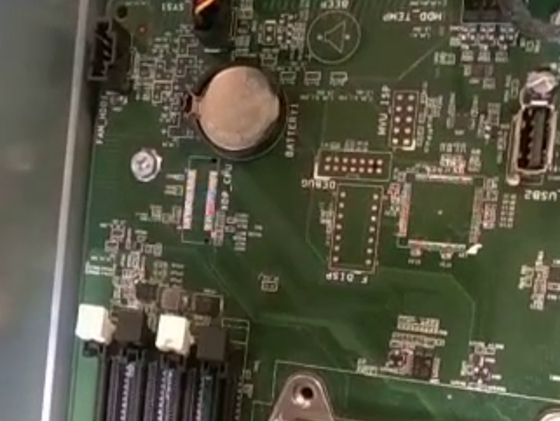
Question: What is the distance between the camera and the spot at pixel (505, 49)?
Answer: 162mm

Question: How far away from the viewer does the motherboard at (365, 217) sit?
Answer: 165mm

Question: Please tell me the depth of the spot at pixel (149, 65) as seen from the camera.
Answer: 178mm

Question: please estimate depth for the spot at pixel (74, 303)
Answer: 175mm

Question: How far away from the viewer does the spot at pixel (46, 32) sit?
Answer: 161mm

